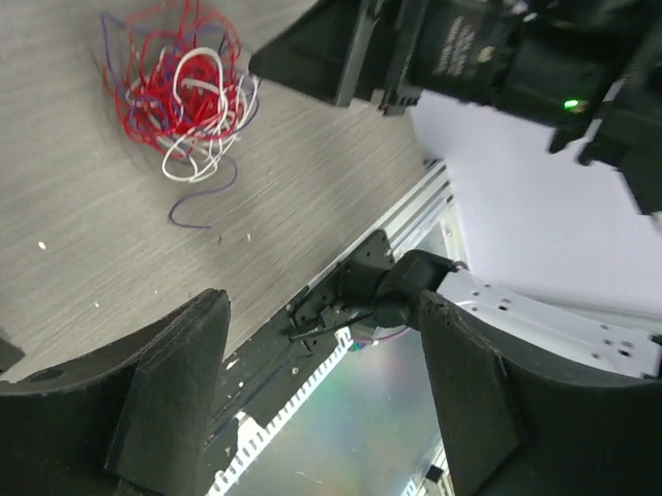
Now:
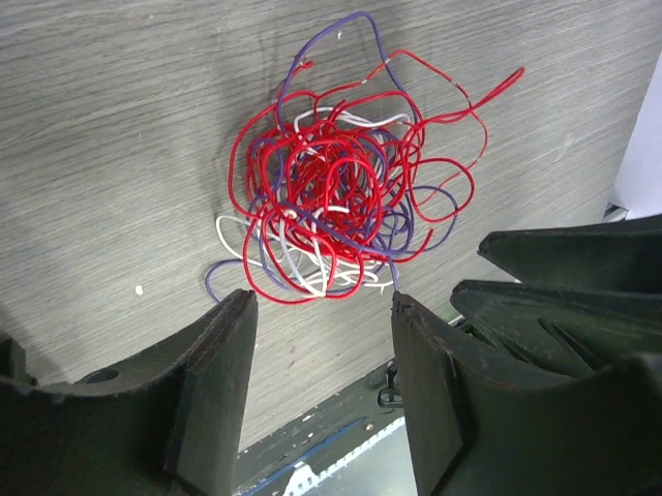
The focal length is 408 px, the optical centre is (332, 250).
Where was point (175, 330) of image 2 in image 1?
[81, 279]
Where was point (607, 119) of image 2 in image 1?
hidden
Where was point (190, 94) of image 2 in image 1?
[44, 100]
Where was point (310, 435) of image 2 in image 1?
[241, 384]
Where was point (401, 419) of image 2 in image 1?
[326, 364]
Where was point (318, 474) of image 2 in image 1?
[265, 428]
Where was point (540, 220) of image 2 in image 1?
[365, 172]
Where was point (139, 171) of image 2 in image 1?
[20, 154]
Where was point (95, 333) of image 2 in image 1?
[14, 283]
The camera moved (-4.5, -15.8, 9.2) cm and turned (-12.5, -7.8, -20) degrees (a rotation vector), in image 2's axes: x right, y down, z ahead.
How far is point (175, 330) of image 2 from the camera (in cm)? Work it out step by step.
Same point in image 1: (81, 279)
Lens distortion: small
Without the rotation = (81, 279) rotated by (12.5, 7.8, 20) degrees = (165, 117)
Shift in y = 117 - 330 = -213 px
Pixels from centre = 117 - 250 = -133 px
Depth = (focal length * move down - pixels from centre * move ahead) / shift = (408 * (-15.8) - (-133) * 9.2) / (-213) = (-6446.4 - (-1223.6)) / (-213) = -5222.8 / (-213) = 24.5 cm
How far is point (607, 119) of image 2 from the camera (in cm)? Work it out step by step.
Same point in image 1: hidden, so can't triangulate
Estimated depth ≈ 40.2 cm
